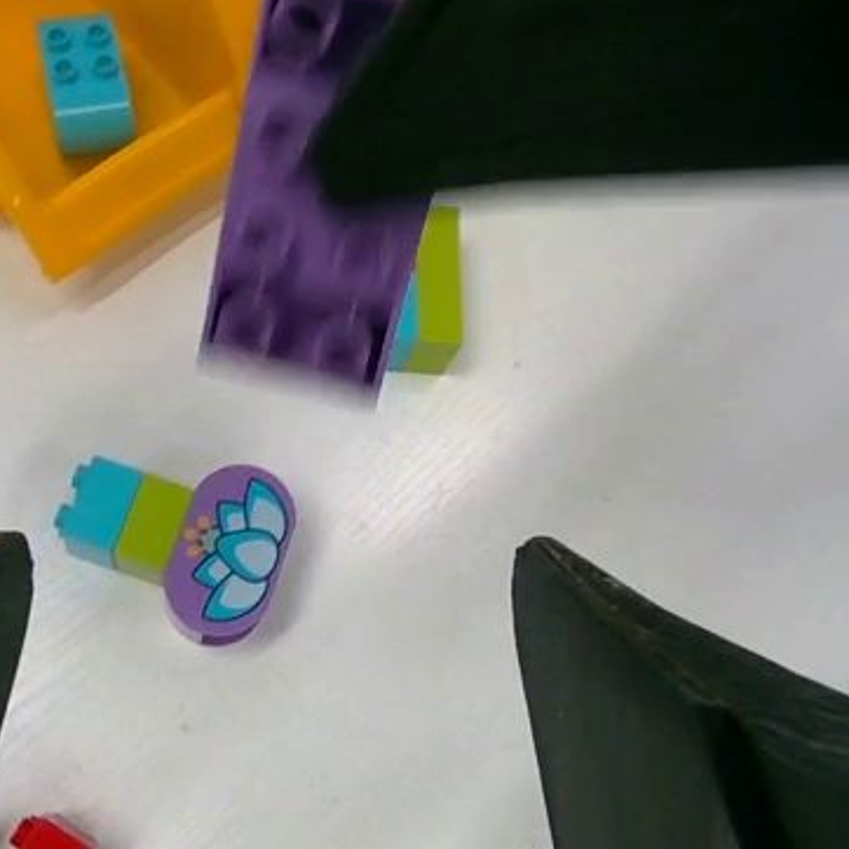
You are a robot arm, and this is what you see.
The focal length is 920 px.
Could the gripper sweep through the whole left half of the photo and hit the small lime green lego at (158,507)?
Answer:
yes
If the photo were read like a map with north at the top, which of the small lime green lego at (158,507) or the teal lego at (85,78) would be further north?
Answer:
the teal lego
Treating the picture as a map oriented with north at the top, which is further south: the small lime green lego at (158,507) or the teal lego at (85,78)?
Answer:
the small lime green lego
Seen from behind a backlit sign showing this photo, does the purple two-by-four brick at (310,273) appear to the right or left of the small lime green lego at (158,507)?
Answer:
left
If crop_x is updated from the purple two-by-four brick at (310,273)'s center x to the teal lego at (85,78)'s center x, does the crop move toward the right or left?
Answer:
left
